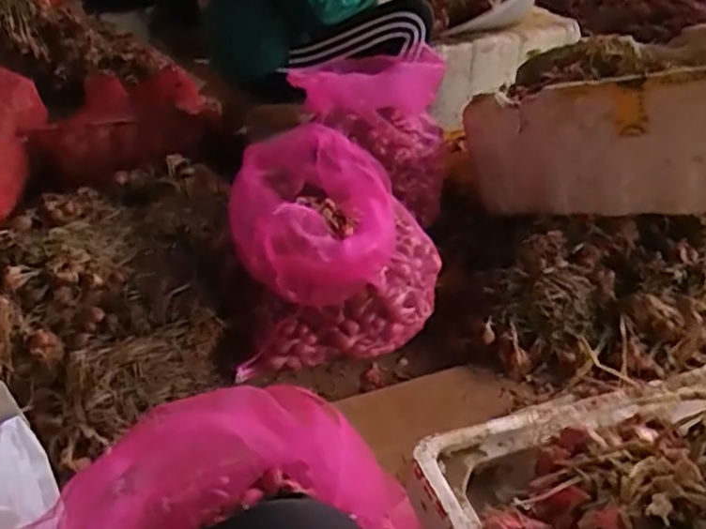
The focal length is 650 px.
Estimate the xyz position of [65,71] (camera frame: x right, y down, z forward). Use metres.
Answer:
(-0.819, -0.549, 1.813)

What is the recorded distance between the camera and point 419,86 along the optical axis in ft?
4.43

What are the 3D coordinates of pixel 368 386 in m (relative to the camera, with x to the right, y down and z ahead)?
(0.027, 0.216, 1.149)

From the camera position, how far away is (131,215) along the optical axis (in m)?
1.33

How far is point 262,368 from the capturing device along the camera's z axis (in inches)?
45.07

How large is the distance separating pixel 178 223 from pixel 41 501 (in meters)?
0.64

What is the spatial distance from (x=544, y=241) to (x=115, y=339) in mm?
836

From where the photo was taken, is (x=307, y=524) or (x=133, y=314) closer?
(x=307, y=524)

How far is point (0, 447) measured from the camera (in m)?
0.69

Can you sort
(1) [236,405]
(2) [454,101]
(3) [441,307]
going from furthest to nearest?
(2) [454,101] → (3) [441,307] → (1) [236,405]

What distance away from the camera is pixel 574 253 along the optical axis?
135.7 centimetres

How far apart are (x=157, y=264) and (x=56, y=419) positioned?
37.9 centimetres

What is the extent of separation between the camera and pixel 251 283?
1261mm

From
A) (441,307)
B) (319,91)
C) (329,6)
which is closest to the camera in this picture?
(441,307)

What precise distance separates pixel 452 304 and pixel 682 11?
1.74 metres

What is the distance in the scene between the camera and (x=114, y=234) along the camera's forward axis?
1.24 m

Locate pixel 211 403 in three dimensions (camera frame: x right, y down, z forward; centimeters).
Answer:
(-15.1, 14.9, 68.9)

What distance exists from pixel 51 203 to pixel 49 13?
75.1 centimetres

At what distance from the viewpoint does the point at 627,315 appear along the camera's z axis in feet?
3.87

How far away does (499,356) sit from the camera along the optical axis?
1153mm

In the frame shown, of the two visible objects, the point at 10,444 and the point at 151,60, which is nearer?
the point at 10,444

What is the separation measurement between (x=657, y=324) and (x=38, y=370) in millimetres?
1036

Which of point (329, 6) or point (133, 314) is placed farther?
point (329, 6)
